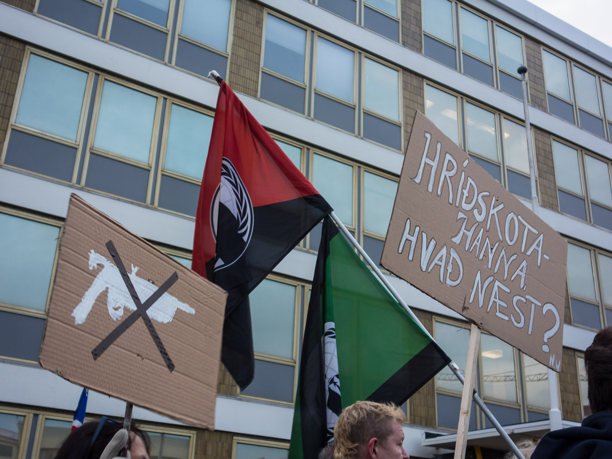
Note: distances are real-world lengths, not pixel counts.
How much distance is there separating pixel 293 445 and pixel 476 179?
2.23m

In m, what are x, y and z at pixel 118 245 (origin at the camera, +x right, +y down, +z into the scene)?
(-0.85, 0.07, 2.95)

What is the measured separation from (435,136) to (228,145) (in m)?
2.11

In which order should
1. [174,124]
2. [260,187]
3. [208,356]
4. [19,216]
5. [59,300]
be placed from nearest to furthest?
[59,300], [208,356], [260,187], [19,216], [174,124]

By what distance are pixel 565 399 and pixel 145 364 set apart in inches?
530

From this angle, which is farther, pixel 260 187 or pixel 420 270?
pixel 260 187

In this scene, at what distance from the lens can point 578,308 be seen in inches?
611

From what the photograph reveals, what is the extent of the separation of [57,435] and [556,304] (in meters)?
7.26

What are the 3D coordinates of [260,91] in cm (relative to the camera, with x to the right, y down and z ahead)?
(-88, -270, 1270)

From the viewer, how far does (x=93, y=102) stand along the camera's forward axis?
10891 mm

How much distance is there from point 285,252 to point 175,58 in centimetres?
771

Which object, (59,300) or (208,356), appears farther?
(208,356)

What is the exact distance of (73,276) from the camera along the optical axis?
2.69 meters

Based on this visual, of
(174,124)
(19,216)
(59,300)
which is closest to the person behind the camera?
(59,300)

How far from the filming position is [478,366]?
1382cm

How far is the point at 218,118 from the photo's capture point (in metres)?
5.82

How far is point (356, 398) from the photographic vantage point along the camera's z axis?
15.6 ft

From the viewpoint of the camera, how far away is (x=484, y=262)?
14.2ft

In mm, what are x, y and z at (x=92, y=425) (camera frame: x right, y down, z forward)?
(-887, 816, 2705)

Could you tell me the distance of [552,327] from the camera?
467 centimetres

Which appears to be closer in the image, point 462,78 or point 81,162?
point 81,162

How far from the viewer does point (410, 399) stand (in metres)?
12.7

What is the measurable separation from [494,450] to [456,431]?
44.0 inches
